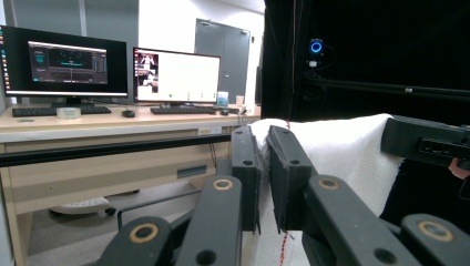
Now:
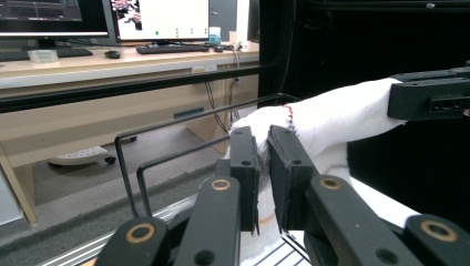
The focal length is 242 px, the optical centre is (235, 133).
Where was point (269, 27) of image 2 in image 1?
[271, 97]
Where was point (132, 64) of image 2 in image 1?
[145, 123]
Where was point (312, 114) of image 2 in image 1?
moved
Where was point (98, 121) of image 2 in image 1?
[105, 173]
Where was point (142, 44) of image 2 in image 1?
[156, 104]
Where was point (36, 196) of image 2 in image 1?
[30, 246]
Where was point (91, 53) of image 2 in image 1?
[109, 111]
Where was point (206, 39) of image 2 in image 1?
[214, 102]
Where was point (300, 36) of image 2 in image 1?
[299, 105]
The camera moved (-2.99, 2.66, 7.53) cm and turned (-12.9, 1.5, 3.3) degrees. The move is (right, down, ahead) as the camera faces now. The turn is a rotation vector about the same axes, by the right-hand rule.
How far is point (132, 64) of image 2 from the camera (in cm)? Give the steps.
In image 1: (145, 123)
Lens distortion: small
Corrected for the turn = (145, 123) rotated by (12.9, -1.5, -3.3) degrees = (132, 72)
Parallax in y = 72 - 64 = 8 px, too small to triangulate
Depth by eye ≈ 119.3 cm
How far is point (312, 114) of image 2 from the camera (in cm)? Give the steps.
In image 1: it moved, so can't triangulate
Depth by eye ≈ 12.9 cm
